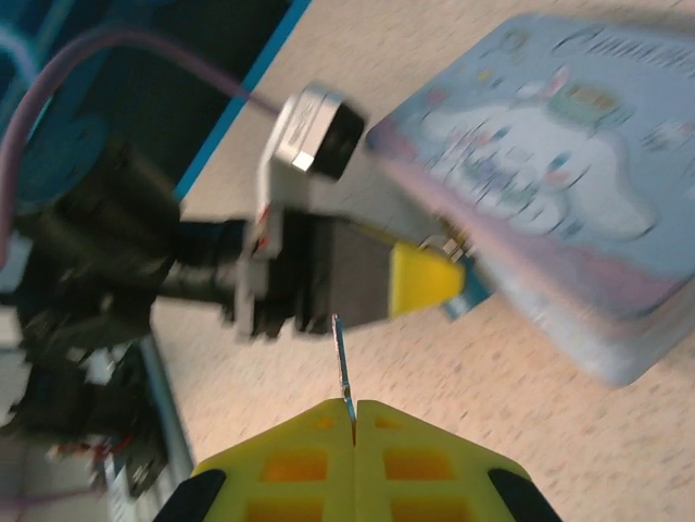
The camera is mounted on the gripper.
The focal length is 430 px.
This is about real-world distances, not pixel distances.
The direct distance between the point at (86, 376) and the point at (287, 364) works out to 9.9 inches.
distance from the point at (621, 344) to the point at (300, 361) is roughly 10.6 inches
The distance from the camera to the point at (224, 33) exceeds that to the point at (621, 344) by 19.7 inches.
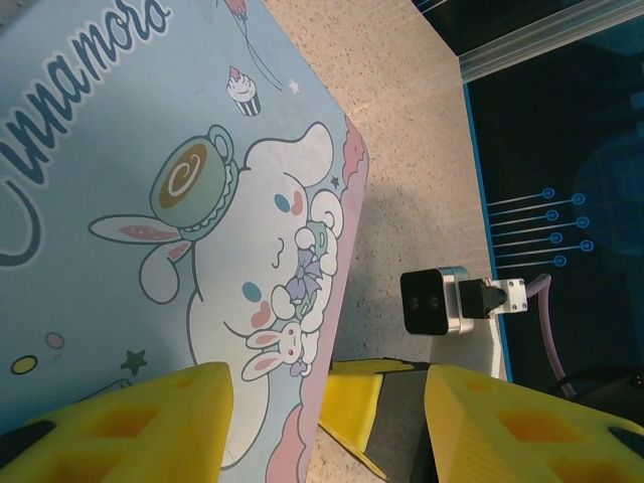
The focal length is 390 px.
The direct distance between the point at (253, 367) and the point at (350, 435) works out to 3.3 inches.
distance from the point at (350, 219) to the point at (300, 226) is roughly 1.3 inches
